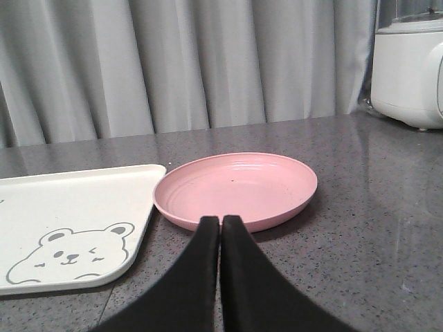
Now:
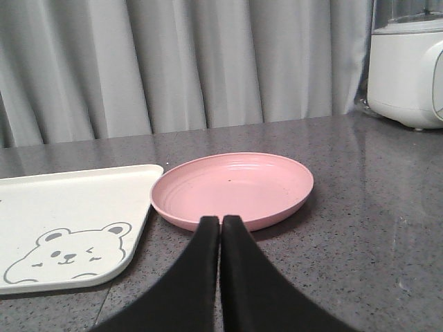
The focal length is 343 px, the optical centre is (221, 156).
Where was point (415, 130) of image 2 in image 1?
[419, 130]
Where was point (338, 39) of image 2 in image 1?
[342, 38]
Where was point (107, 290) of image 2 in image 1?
[110, 290]
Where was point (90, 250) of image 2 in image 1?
[93, 251]
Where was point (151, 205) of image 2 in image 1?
[153, 205]
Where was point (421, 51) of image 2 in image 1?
[426, 51]
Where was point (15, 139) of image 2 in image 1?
[17, 138]
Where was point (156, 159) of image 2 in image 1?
[159, 159]
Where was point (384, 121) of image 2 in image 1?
[388, 121]
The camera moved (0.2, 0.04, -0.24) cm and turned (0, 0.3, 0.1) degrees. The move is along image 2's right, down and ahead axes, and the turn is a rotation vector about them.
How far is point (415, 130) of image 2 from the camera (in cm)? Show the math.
In image 1: (419, 130)
Lens distortion: small
With the camera's turn undone = (419, 130) rotated by (0, -0.3, -0.1) degrees = (417, 130)
Shift in x = 417 - 415 = 2 px, too small to triangulate
Depth ≈ 61.7 cm
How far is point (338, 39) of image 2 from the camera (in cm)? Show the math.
In image 1: (342, 38)
Lens distortion: small
With the camera's turn undone = (342, 38) rotated by (0, -0.3, -0.1) degrees = (340, 38)
Shift in x = 340 - 338 = 2 px, too small to triangulate
Depth ≈ 73.6 cm
